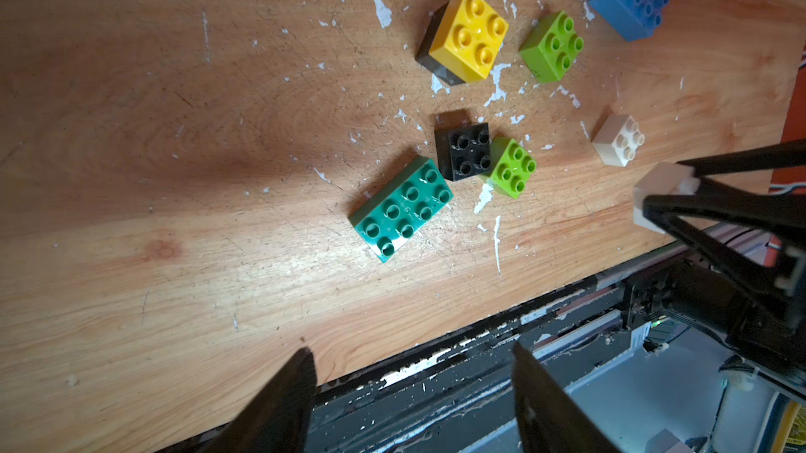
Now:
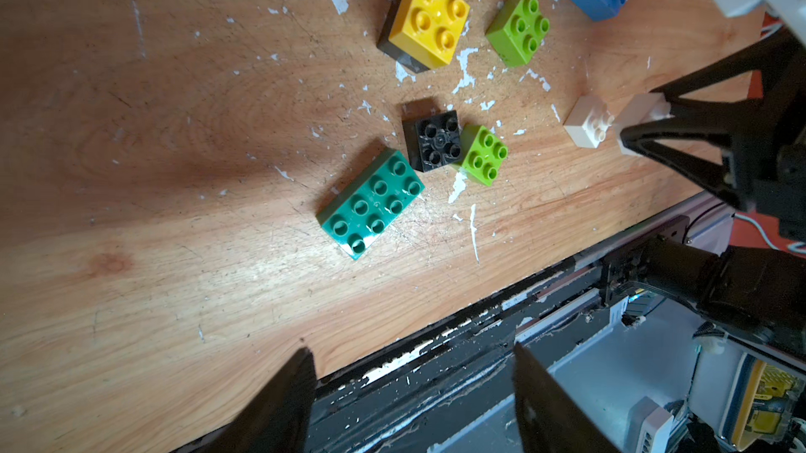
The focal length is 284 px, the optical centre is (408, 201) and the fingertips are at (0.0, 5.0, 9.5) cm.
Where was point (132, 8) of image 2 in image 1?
[202, 18]
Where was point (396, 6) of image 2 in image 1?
[436, 22]
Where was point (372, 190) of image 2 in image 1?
[404, 195]
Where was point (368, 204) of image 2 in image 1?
[399, 208]
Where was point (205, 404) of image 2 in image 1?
[234, 391]
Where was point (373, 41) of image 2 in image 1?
[412, 54]
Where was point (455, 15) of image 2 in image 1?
[495, 33]
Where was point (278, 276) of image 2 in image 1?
[309, 273]
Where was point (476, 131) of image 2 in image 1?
[506, 144]
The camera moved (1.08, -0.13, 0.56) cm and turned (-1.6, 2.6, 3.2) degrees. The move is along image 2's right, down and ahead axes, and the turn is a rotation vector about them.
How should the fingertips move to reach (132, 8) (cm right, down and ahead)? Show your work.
Same point in image 1: (202, 18)
Lens distortion: small
With the camera's turn undone = (202, 18) rotated by (1.6, -2.6, -3.2) degrees = (167, 13)
Shift in x = 167 - 132 = 35 px
Pixels from centre = 167 - 408 = -241 px
Depth = (focal length × move right - pixels from centre × move ahead) / shift = (284 × 1.08 - (-241) × 0.56) / 35 = (306.72 - (-134.96)) / 35 = 441.68 / 35 = 12.6 cm
Right of the camera ≈ -12.3 cm
Down from the camera ≈ -8.0 cm
From the fingertips = (right, down, depth) - fingertips = (-12.3, -8.0, 12.6) - (0.0, 5.0, 9.5) = (-12.3, -13.0, 3.1) cm
Would the fingertips close on that exact spot? no
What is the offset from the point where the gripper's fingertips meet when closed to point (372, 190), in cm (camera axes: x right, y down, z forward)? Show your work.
Same point in image 1: (404, 195)
Lens distortion: small
With the camera's turn undone = (404, 195) rotated by (1.6, -2.6, -3.2) degrees = (391, 188)
Shift in x = 391 - 372 = 19 px
Pixels from centre = 391 - 408 = -17 px
Depth = (focal length × move right - pixels from centre × move ahead) / shift = (284 × 1.08 - (-17) × 0.56) / 19 = (306.72 - (-9.52)) / 19 = 316.24 / 19 = 16.6 cm
Right of the camera = (x - centre x) × depth / focal length = (372 - 408) × 16.6 / 284 = -2.1 cm
Down from the camera = (y - centre y) × depth / focal length = (190 - 201) × 16.6 / 284 = -0.6 cm
From the fingertips = (right, down, depth) - fingertips = (-2.1, -0.6, 16.6) - (0.0, 5.0, 9.5) = (-2.1, -5.6, 7.1) cm
Would the fingertips close on that exact spot? no
